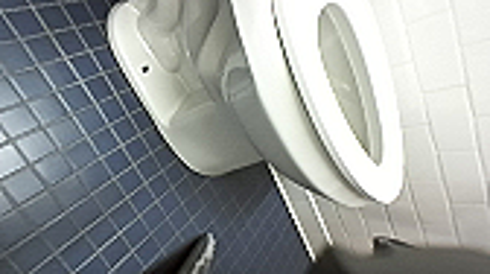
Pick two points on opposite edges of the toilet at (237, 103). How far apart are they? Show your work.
True size: about 54.9 cm
Endpoints: (144, 103), (395, 103)
Apparent size = 395 - 144 = 251 px
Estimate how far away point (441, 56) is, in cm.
55.7
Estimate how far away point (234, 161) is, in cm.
64.2
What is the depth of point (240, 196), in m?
0.825
